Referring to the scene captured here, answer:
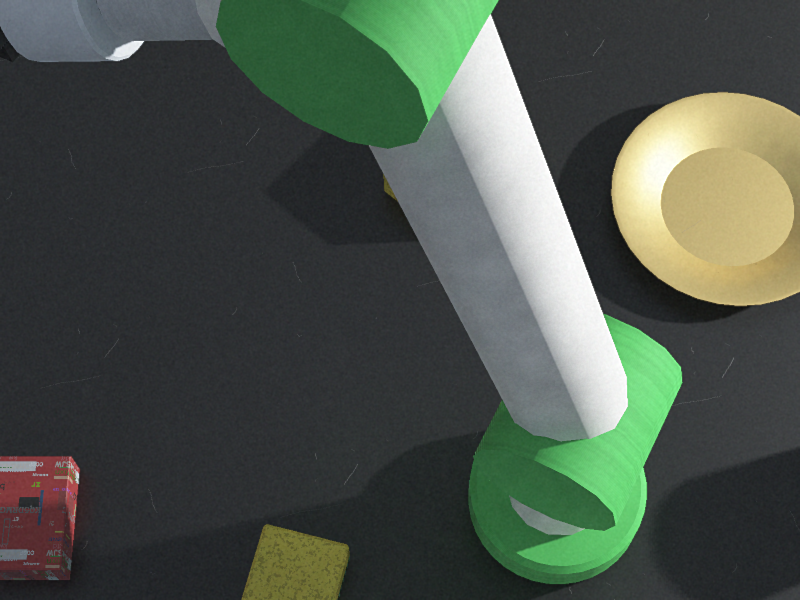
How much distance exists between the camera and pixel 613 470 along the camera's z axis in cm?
80.3

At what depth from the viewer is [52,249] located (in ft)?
3.498

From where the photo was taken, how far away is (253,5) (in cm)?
52.2

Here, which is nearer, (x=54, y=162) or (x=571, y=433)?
(x=571, y=433)

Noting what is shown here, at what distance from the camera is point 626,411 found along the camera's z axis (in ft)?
2.657

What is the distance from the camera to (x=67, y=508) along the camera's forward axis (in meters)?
0.967

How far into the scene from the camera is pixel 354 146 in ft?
3.599

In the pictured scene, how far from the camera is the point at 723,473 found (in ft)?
3.277

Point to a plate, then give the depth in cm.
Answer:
[714,197], 107.4 cm

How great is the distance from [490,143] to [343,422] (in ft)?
1.457

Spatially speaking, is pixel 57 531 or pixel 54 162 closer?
pixel 57 531

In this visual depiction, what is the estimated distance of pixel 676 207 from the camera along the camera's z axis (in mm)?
1071

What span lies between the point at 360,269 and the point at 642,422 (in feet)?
0.984

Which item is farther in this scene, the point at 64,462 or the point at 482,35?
the point at 64,462

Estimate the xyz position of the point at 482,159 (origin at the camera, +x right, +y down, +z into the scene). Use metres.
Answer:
(0.032, -0.055, 0.604)

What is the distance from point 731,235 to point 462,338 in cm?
20.1

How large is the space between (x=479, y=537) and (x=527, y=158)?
0.407 m

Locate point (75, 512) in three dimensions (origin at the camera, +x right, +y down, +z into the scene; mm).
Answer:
(-209, 137, 990)
